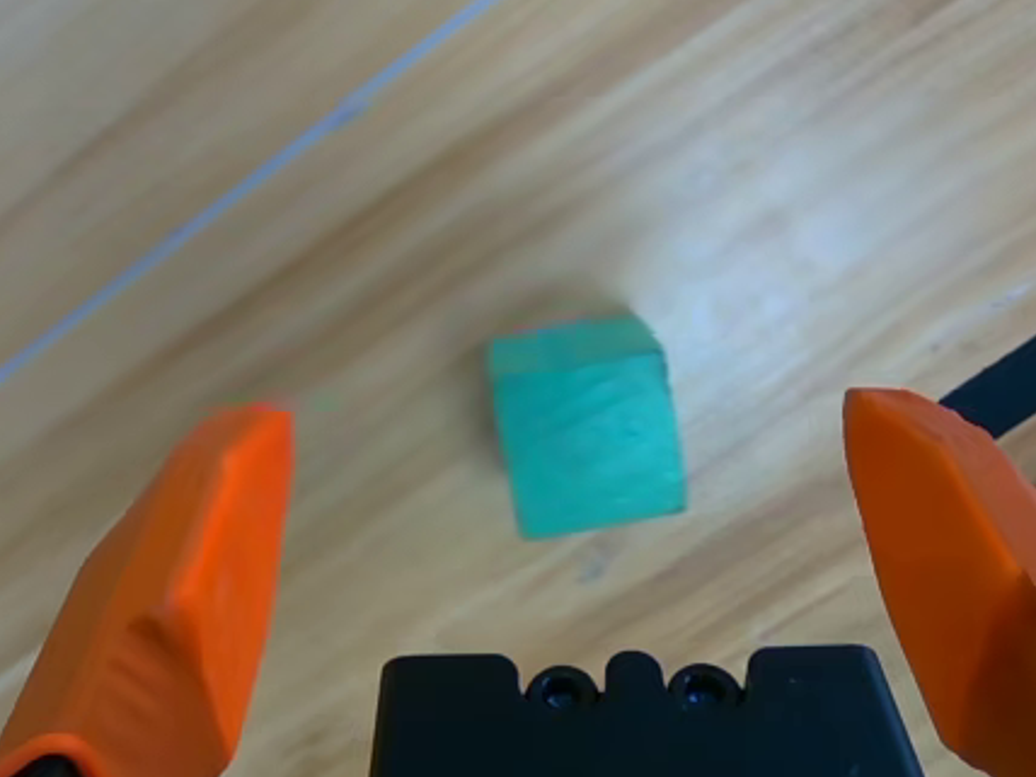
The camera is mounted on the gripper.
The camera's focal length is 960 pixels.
the green cube aperture needed: 1.6 in
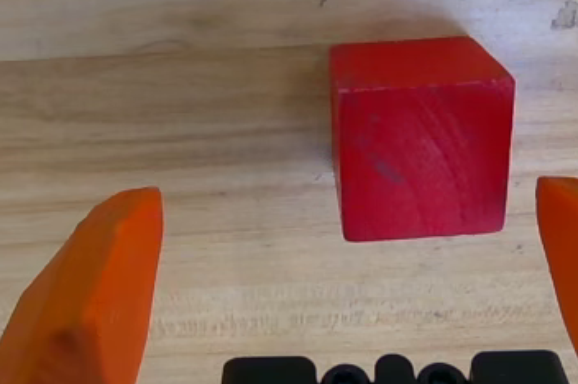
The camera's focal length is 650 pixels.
the red cube aperture needed: 1.6 in
